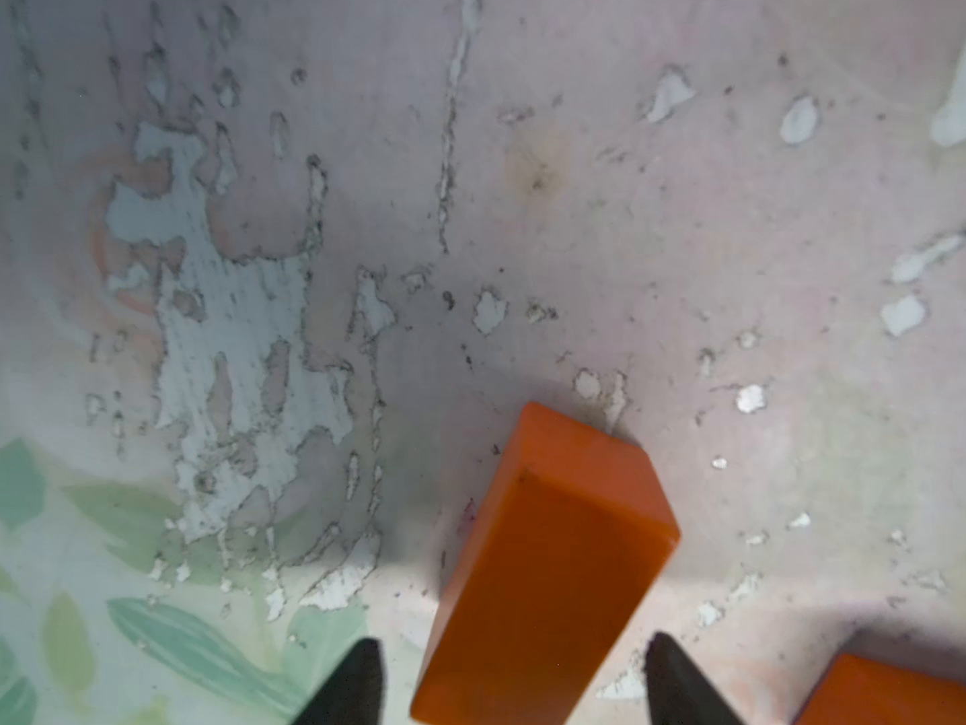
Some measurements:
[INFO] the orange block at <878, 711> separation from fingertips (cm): 8
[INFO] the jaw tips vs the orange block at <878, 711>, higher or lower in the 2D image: higher
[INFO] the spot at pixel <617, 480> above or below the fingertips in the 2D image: above
